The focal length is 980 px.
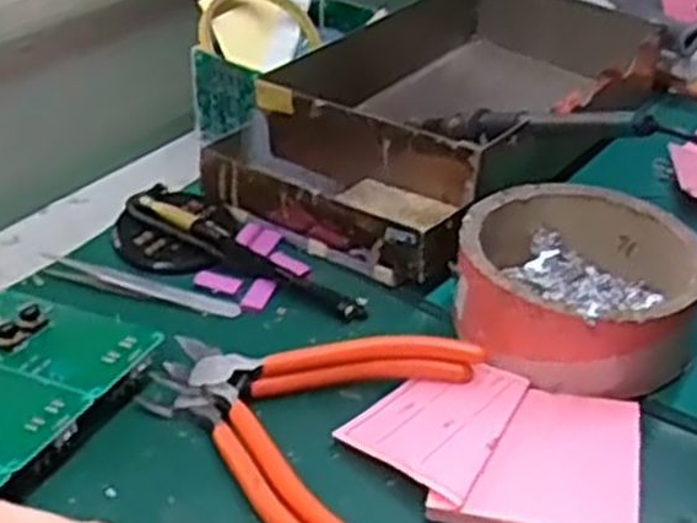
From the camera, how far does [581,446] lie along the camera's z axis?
0.42 m

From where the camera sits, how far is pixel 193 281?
534 millimetres

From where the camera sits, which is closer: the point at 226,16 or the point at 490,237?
the point at 490,237

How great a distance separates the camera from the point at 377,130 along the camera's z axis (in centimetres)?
55.2

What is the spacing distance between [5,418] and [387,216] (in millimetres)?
217

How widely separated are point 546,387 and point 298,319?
0.436 ft

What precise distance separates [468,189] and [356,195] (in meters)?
0.07

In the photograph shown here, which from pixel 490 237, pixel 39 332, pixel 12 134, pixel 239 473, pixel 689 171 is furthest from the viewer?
pixel 12 134

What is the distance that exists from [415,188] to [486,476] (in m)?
0.19

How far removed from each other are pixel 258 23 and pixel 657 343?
361 millimetres

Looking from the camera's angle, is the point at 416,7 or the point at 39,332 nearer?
the point at 39,332

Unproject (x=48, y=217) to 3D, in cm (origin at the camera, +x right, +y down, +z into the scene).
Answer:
(-17.5, -2.6, 58.0)

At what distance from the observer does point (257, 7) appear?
0.67 meters

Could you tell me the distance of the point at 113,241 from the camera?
55.4cm

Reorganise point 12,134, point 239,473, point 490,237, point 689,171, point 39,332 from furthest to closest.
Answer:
point 12,134 > point 689,171 > point 490,237 > point 39,332 > point 239,473

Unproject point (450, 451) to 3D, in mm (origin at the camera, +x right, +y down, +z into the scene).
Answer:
(45, 82, 426)

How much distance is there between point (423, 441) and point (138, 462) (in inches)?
4.93

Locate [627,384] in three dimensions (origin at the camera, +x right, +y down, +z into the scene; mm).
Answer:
(132, 58, 458)

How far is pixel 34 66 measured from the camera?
771 mm

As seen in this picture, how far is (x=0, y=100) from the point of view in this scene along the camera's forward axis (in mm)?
735

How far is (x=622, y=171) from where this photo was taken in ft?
2.14

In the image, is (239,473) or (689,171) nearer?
(239,473)

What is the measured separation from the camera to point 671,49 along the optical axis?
2.328 feet
